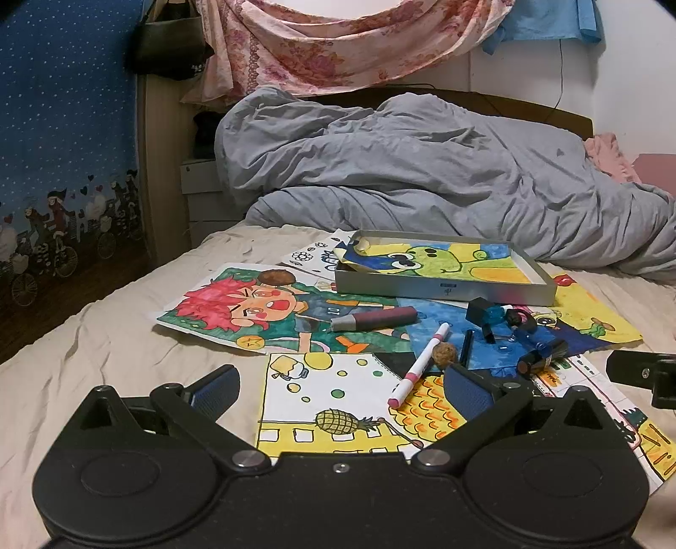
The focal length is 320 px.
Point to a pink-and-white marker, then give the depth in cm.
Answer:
(418, 363), 30.4 cm

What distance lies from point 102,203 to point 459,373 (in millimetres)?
983

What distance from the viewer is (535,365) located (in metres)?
0.281

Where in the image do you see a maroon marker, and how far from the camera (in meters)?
(374, 319), 0.391 meters

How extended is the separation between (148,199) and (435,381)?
3.369 ft

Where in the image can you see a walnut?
(444, 354)

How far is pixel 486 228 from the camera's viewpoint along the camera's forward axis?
0.656 meters

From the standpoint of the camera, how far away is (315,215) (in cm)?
78.5

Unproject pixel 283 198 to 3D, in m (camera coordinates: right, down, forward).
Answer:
(-0.152, -0.246, 0.798)

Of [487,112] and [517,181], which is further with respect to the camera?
[487,112]

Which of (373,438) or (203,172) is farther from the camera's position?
(203,172)

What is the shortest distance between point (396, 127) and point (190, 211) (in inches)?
33.00

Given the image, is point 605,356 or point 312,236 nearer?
point 605,356

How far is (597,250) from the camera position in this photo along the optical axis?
537mm

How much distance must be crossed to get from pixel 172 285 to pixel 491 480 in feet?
1.811

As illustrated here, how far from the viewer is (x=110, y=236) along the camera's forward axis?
0.759m

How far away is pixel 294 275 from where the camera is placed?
0.537 meters

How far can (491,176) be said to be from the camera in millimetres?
688

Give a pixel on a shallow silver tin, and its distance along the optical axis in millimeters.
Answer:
(444, 292), 453 millimeters

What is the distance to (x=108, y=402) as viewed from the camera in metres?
0.072

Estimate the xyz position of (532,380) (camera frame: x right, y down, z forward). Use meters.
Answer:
(0.203, 0.094, 0.284)

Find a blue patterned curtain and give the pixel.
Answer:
[64, 148]
